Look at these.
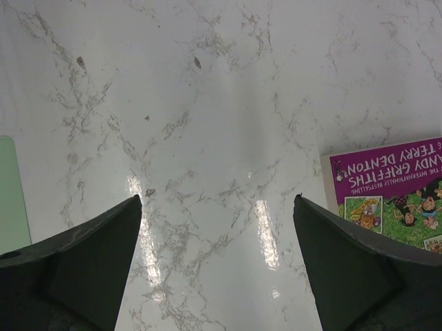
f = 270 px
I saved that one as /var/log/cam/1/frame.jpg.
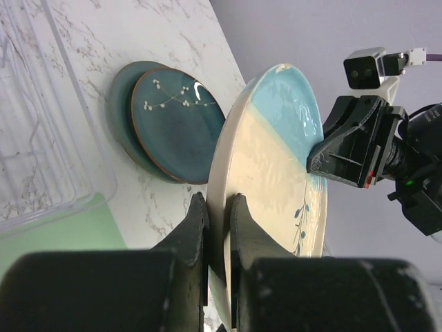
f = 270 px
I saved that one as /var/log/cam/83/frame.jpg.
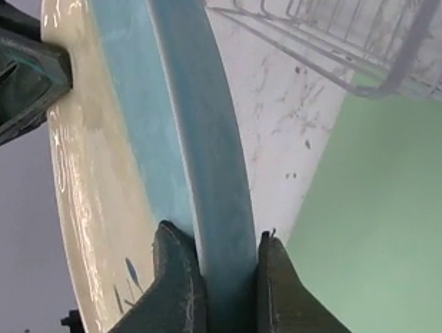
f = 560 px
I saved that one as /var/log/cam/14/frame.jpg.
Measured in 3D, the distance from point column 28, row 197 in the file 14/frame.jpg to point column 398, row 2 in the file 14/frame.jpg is 617 millimetres.
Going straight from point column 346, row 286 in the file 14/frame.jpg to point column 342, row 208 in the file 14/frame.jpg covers 65 millimetres.
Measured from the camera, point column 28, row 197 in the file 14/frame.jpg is 853 millimetres away.
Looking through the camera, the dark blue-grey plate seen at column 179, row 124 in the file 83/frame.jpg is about 487 millimetres away.
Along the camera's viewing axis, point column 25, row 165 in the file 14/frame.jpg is 836 millimetres out.
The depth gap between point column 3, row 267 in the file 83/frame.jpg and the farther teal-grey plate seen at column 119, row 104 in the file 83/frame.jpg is 126 millimetres.
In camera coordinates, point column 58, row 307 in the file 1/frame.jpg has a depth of 74 millimetres.
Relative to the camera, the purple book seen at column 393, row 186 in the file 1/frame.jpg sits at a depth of 264 millimetres.
